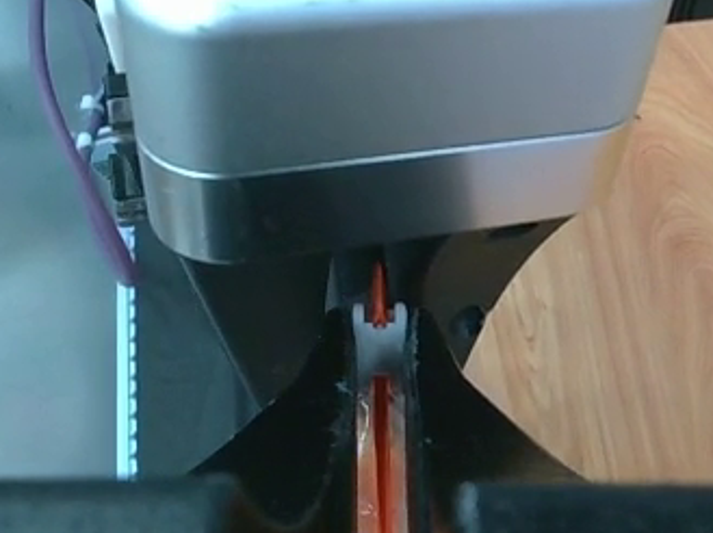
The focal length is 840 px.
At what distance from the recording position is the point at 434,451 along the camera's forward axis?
0.280 ft

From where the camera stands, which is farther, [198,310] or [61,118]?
[61,118]

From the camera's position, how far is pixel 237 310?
0.420 ft

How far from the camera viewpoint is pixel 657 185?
16.67 inches

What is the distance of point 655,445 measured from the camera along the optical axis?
38.0cm

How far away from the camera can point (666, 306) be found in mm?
400

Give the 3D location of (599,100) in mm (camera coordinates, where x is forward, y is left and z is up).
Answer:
(62, -18, 13)

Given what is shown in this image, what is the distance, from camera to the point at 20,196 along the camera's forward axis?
535 millimetres

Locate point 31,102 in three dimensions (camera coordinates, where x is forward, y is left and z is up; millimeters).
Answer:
(562, 216, 109)

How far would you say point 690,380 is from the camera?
1.264ft

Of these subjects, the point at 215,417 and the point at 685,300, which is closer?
the point at 685,300

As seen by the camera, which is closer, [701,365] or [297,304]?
[297,304]

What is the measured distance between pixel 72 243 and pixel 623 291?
0.32m

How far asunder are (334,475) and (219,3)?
1.80 inches

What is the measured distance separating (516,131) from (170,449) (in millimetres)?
406

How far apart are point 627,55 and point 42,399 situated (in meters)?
0.47

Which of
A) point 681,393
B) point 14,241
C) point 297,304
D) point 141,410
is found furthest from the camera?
point 14,241

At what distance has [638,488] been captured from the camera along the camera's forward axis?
0.03 meters

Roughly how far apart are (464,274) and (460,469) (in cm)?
5.7

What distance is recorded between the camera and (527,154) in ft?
0.21

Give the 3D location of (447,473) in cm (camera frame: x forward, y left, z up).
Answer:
(7.9, -0.9, -1.9)

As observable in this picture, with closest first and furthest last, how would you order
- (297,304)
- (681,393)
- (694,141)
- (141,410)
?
(297,304)
(681,393)
(694,141)
(141,410)

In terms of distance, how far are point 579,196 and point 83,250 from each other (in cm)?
47.1
